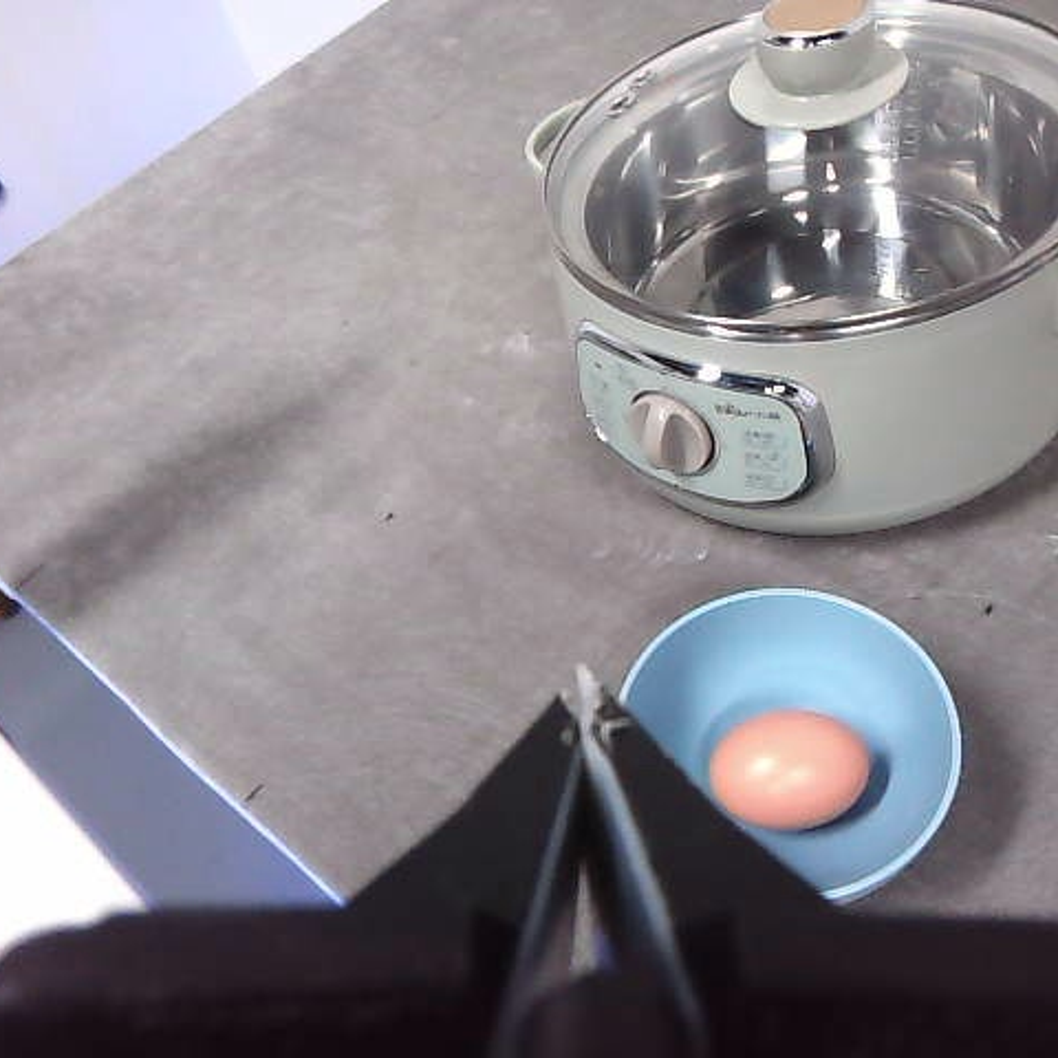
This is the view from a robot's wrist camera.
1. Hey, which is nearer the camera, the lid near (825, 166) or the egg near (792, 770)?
egg
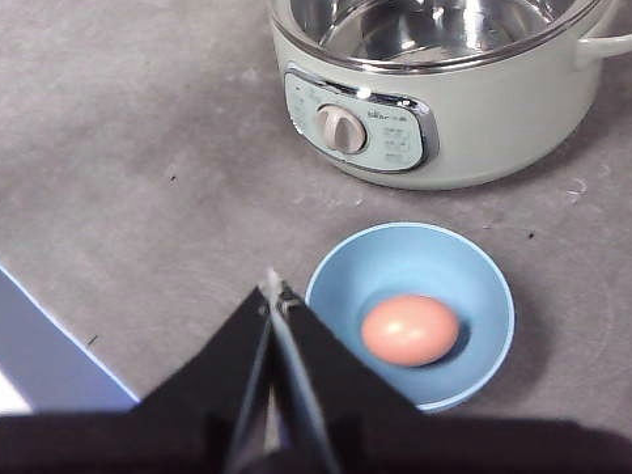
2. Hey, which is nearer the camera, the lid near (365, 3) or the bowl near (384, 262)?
bowl
